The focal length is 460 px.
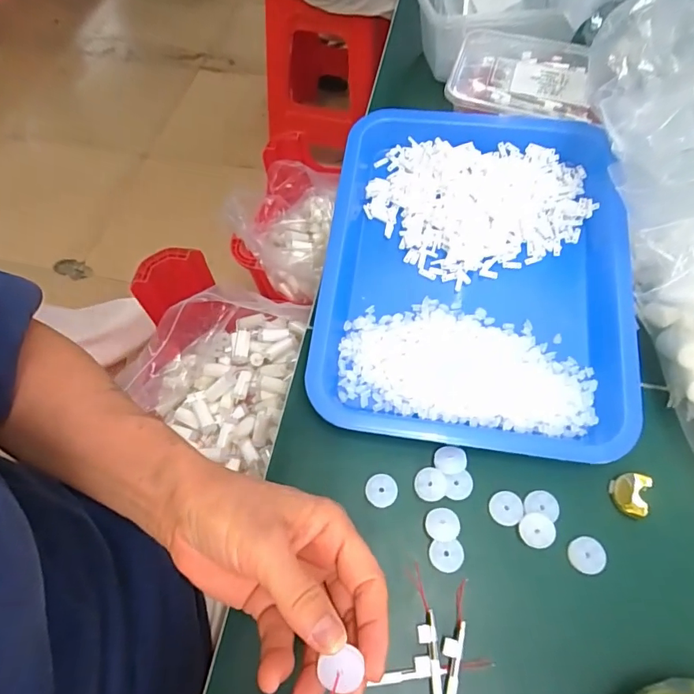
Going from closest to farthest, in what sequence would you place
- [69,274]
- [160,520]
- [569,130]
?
[160,520] → [569,130] → [69,274]

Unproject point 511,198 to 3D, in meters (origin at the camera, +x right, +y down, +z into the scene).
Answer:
(0.134, -0.121, 0.378)

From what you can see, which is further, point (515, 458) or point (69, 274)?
point (69, 274)

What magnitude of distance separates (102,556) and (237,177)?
145.7cm

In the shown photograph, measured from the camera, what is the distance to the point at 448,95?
1.376 feet

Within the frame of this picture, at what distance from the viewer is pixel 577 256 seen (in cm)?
37.9

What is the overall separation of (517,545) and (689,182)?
0.850 feet

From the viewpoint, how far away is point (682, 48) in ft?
1.223

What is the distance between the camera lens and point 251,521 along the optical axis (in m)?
0.219

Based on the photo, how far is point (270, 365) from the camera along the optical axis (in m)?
0.679

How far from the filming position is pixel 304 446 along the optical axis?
0.326 m

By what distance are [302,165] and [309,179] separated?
0.099 ft

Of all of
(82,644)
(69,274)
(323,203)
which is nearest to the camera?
(82,644)

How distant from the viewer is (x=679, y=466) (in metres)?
0.319

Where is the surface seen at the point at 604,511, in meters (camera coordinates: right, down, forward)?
(0.169, 0.108, 0.304)

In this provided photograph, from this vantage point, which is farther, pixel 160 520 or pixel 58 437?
pixel 58 437

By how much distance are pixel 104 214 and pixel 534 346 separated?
169.0cm

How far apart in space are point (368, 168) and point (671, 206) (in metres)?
0.235

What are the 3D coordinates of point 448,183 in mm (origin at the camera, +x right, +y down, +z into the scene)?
(82, -132, 376)

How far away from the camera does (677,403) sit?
1.102 feet

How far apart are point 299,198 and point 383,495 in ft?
2.580

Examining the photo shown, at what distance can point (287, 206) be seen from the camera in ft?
3.203
